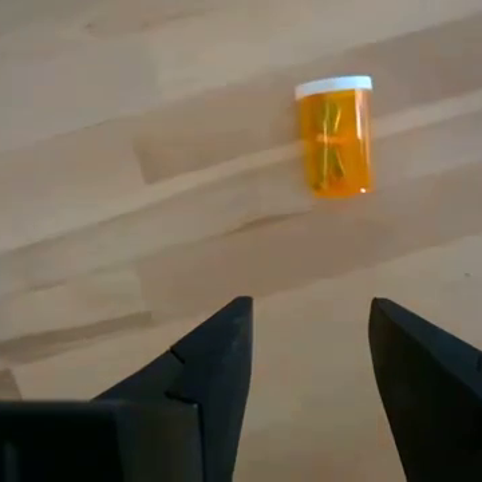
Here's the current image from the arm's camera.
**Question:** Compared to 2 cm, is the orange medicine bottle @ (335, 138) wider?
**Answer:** yes

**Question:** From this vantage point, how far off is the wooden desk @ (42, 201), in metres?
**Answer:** 0.289 m

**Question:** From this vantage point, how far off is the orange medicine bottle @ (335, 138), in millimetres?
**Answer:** 283 mm

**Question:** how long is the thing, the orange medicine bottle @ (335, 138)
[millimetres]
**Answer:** 77 mm

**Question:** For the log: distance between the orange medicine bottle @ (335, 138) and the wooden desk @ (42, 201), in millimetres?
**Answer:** 200 mm

